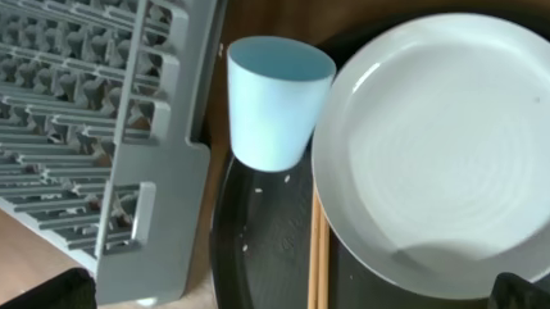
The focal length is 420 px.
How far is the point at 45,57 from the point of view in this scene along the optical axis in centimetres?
53.0

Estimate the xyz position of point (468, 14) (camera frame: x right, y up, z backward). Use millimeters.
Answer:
(124, 90, -259)

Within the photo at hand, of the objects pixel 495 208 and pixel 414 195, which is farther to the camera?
pixel 414 195

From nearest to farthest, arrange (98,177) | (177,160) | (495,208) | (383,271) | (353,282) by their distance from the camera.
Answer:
(495,208)
(383,271)
(353,282)
(177,160)
(98,177)

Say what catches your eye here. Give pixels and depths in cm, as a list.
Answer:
- plate [460,154]: 27.9 cm

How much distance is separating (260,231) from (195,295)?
4.37 inches

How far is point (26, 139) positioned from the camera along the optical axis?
0.560 metres

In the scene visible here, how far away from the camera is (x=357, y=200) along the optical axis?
0.318 meters

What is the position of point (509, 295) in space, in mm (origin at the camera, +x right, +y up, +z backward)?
(49, -29, -86)

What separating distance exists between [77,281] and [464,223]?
0.835 ft

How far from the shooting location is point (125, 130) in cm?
33.9

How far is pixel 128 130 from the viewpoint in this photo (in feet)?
1.135

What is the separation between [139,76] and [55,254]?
1.134ft

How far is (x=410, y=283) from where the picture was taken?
0.930 ft

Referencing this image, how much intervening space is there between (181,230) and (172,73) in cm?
15.1

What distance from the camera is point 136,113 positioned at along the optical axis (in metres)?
0.368

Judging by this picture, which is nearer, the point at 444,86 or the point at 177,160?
the point at 444,86

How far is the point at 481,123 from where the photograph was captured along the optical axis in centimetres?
27.2
